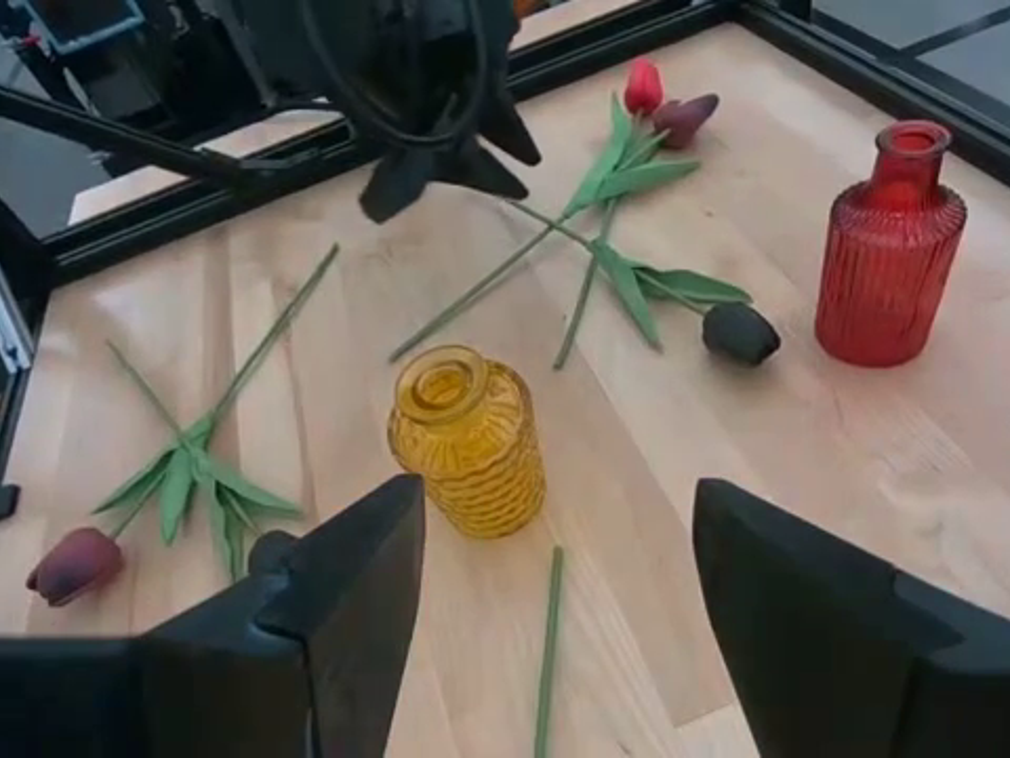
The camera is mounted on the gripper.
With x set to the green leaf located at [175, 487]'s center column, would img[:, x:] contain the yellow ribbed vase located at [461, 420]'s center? yes
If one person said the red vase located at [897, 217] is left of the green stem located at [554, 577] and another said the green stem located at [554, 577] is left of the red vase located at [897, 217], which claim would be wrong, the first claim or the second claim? the first claim
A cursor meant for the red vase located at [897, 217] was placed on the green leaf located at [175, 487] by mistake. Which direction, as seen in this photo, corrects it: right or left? right
